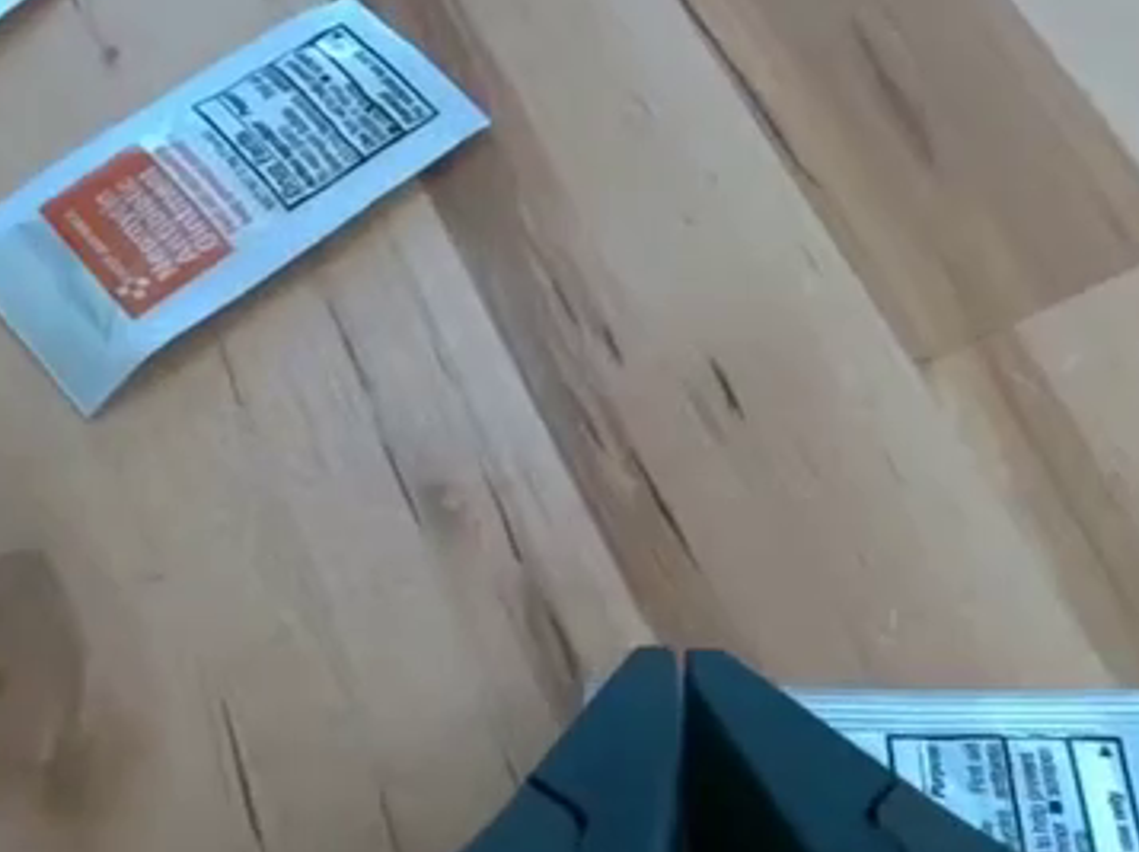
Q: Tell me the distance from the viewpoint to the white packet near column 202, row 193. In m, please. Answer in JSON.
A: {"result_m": 0.103}
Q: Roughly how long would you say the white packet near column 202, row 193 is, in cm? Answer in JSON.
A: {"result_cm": 4.9}
